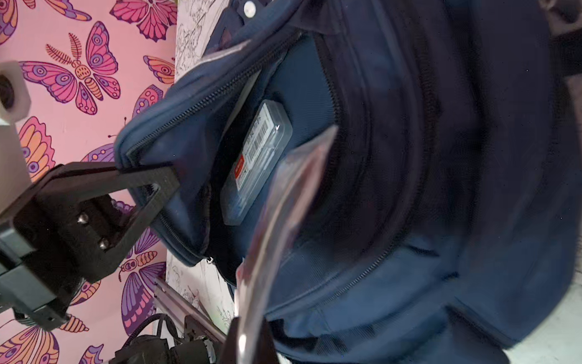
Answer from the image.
Depth reading at pixel <168, 27>, in m? Return JSON. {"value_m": 0.731}
Tell me the distance between pixel <168, 27> and pixel <190, 217>. Measure in m. Return JSON. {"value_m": 0.725}
I'd like the distance from the camera to pixel <221, 345>. Measure in m. Return JSON. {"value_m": 0.454}
What's the z-distance of pixel <190, 217> from the camera, in m? Return JSON. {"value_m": 0.208}
what is distance of pixel <370, 217> to the camera
Measure in m. Return JSON. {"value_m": 0.150}
Pixel <98, 58> vs pixel <388, 111>, which is nearer the lens? Return JSON. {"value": "pixel <388, 111>"}
Does pixel <258, 129> sit beyond the 0.37 m mark from the camera? Return JSON. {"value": false}
